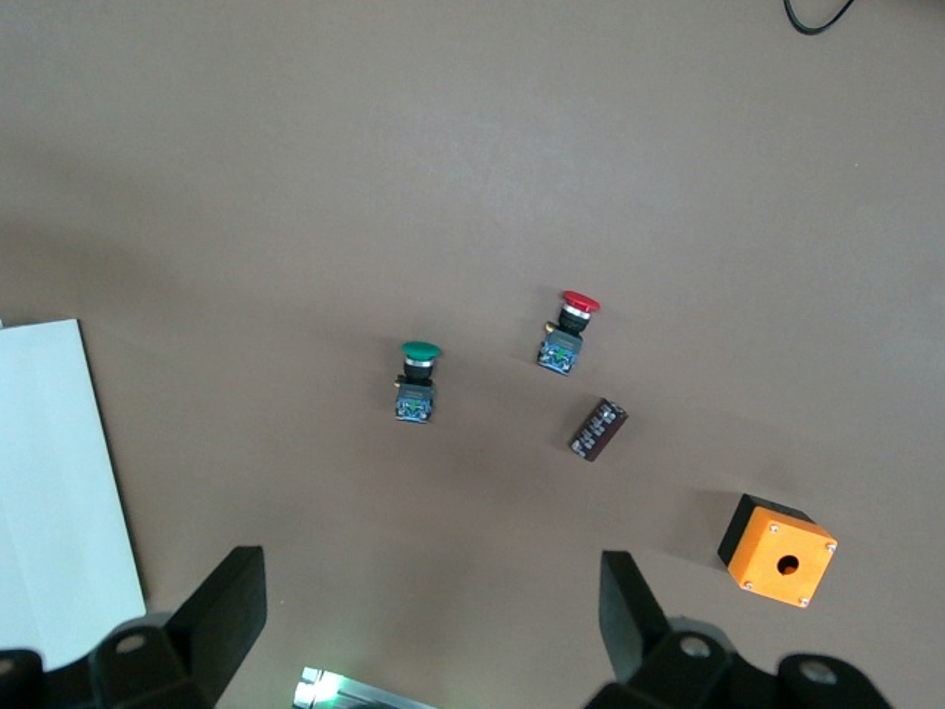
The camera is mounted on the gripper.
How much farther forward along the approach axis is the red button at (x=576, y=299) than the fingertips? Tell me briefly.
40.3 cm in the pointing direction.
How much farther forward along the approach axis is the green button at (x=418, y=350) than the fingertips? Tell me briefly.
41.3 cm in the pointing direction.
is the gripper right of the red button at (x=576, y=299)
no
